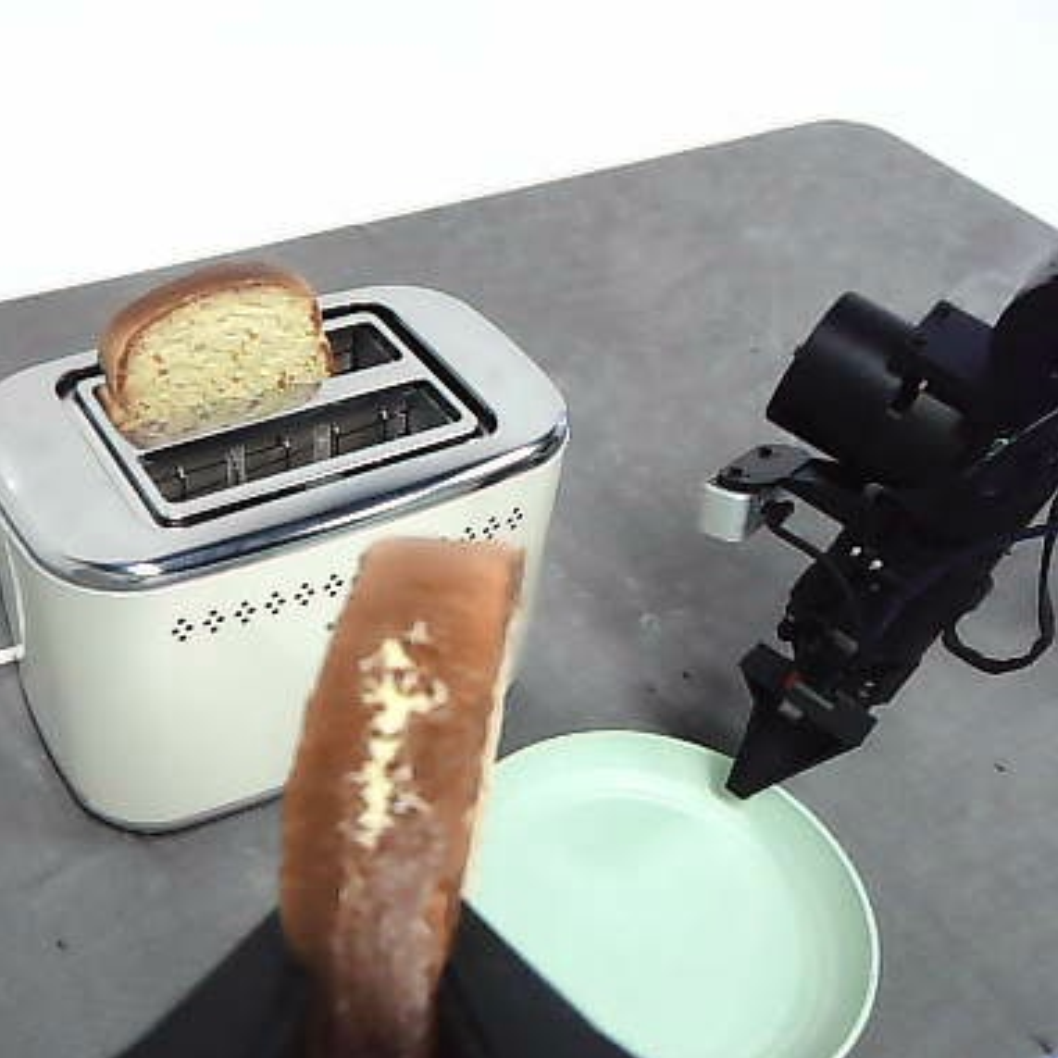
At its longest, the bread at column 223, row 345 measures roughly 9.6cm.
